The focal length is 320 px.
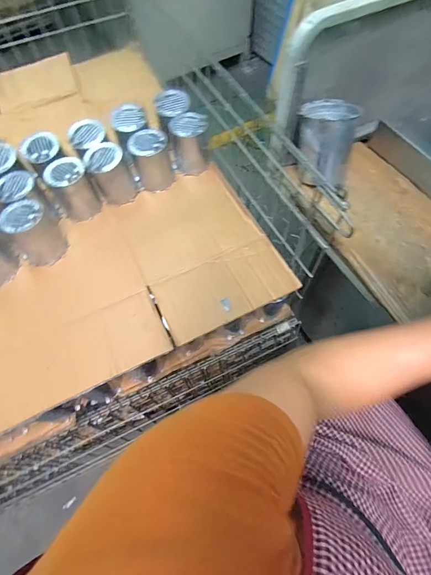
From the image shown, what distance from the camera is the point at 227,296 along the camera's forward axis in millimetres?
650

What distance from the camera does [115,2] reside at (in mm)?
890

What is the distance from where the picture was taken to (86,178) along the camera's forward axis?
2.344 ft

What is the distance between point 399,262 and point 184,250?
0.430 metres

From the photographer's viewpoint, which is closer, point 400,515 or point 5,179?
point 400,515

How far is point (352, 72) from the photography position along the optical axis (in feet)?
1.859

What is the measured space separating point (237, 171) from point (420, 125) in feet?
1.181

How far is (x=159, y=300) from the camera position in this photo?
0.655 meters

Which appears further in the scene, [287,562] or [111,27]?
[111,27]

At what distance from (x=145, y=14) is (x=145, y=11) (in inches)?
0.52

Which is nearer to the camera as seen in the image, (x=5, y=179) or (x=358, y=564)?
(x=358, y=564)

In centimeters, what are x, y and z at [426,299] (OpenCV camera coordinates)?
(30.6, 1.7, 45.7)

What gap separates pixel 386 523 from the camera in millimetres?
423

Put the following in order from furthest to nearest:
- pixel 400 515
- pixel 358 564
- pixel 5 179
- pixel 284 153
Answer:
pixel 5 179 → pixel 284 153 → pixel 400 515 → pixel 358 564

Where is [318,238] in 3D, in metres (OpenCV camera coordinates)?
(0.180, -0.086, 0.551)

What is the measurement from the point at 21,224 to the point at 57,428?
0.430 meters

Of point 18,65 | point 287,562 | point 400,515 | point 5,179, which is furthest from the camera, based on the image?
point 18,65

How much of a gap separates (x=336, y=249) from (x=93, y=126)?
62.6cm

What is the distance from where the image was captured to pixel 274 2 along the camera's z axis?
1688mm

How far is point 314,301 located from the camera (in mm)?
954

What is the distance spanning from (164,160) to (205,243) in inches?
8.62

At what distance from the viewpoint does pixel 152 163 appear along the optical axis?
28.44 inches

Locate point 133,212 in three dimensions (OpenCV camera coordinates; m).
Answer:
(-0.200, -0.184, 0.773)
